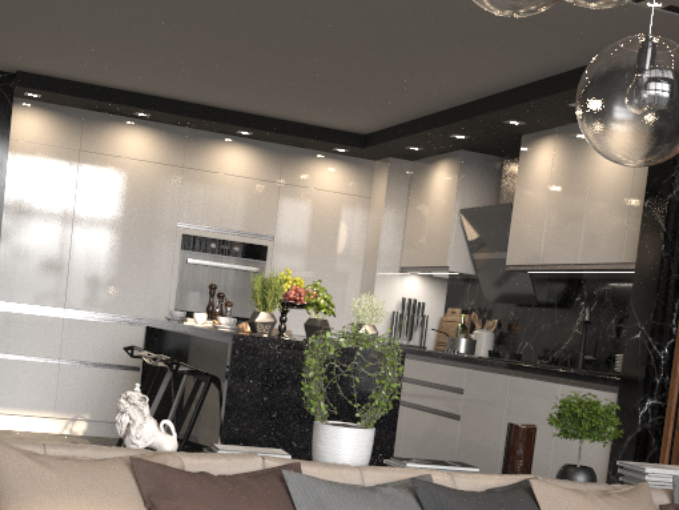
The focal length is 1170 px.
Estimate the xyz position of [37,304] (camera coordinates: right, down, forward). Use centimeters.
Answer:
(-213, 36, 833)

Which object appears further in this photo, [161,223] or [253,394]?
[161,223]

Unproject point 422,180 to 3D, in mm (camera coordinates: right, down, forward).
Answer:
(615, -537, 8735)

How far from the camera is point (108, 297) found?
8.49 meters

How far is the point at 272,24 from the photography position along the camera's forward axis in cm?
585

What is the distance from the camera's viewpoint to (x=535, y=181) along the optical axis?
7105 millimetres

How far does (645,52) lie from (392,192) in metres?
6.79

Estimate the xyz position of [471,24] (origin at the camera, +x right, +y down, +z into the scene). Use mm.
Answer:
(595, -1015, 5393)

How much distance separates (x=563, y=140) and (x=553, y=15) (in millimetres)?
1849

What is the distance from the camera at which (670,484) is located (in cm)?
433

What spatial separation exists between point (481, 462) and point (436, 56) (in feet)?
7.80

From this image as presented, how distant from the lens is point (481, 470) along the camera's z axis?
22.4 ft

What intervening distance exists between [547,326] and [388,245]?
177cm

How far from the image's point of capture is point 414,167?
8.92 meters

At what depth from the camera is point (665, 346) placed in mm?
5436

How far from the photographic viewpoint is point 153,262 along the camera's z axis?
861cm

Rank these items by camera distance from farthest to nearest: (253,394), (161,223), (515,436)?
(161,223) → (253,394) → (515,436)

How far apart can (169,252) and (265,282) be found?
9.99ft

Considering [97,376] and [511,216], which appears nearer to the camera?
[511,216]

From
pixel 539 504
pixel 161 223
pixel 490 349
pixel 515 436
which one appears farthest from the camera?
pixel 161 223

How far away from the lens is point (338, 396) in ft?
18.8

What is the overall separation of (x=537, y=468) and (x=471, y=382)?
994 millimetres

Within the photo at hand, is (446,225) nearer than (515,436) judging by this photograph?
No
